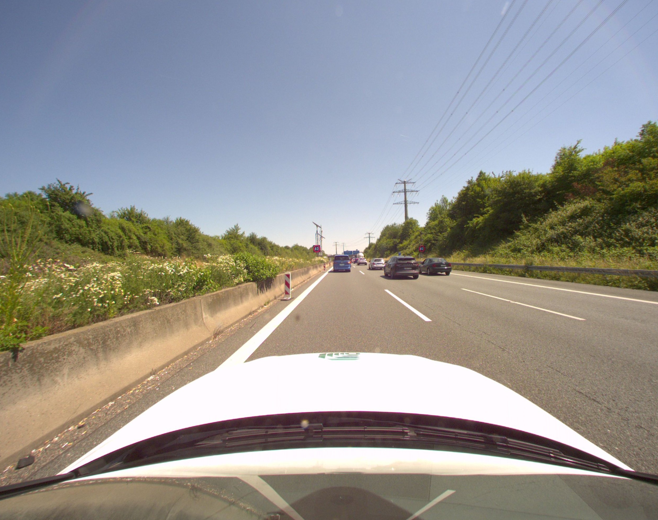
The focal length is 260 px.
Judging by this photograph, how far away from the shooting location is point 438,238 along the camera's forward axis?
4864cm

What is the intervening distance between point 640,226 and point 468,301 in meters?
15.3

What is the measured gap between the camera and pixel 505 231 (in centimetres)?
3107

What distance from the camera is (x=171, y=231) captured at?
145ft

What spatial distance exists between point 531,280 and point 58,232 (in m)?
41.1

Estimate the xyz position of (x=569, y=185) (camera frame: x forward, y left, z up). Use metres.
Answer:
(25.52, -24.88, 7.54)

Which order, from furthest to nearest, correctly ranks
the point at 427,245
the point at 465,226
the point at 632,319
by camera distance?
the point at 427,245, the point at 465,226, the point at 632,319

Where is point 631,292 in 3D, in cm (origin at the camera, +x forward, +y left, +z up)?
(928, -1136, -122)

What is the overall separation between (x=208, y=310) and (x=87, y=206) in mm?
33921

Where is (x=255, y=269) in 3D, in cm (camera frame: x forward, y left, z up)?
(834, 236, -30)

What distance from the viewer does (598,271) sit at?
12504 millimetres

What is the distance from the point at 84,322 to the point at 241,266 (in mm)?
4501

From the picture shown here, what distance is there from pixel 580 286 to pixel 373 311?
1122cm

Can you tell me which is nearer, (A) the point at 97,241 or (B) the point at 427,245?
(A) the point at 97,241

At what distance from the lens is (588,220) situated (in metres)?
17.9

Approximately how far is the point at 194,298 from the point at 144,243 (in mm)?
40626

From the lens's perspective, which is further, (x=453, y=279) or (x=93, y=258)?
(x=93, y=258)

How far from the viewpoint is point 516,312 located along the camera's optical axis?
255 inches

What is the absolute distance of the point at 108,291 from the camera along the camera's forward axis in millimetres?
3520

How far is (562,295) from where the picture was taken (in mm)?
9004

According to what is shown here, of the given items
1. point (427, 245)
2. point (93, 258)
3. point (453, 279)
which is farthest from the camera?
point (427, 245)

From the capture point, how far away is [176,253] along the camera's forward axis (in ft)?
144
